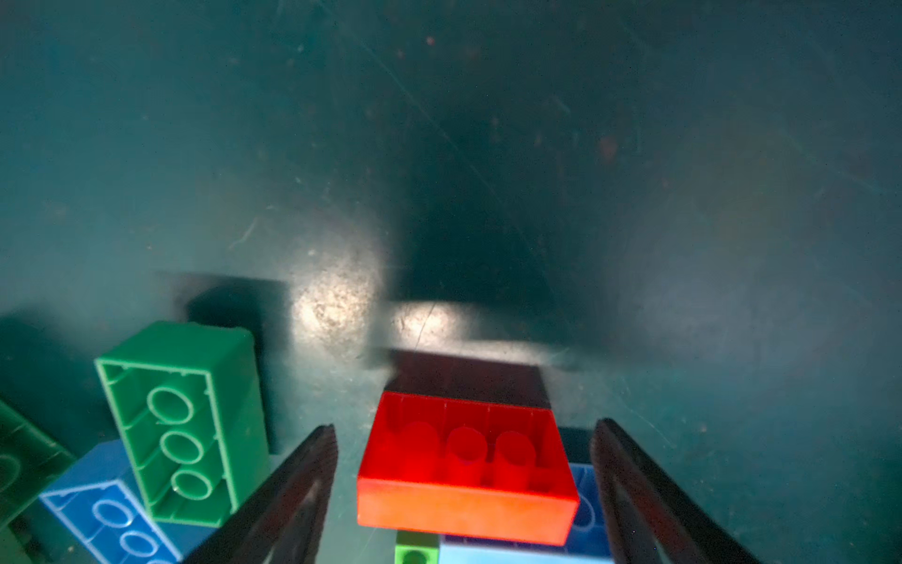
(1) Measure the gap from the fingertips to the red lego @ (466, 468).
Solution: about 0.3 inches
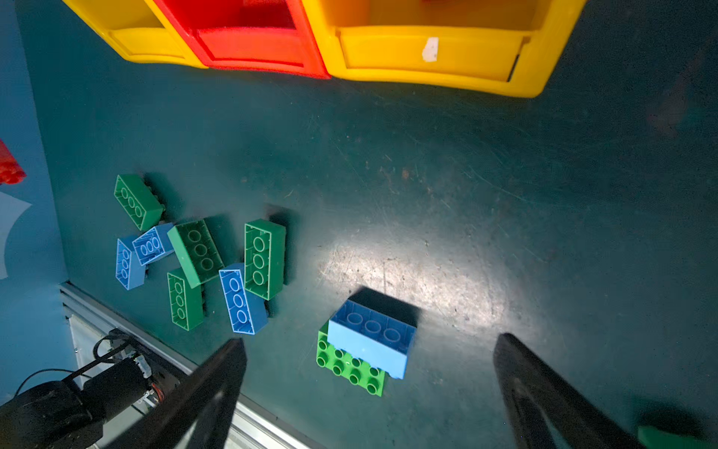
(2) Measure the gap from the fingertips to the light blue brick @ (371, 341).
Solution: about 3.8 inches
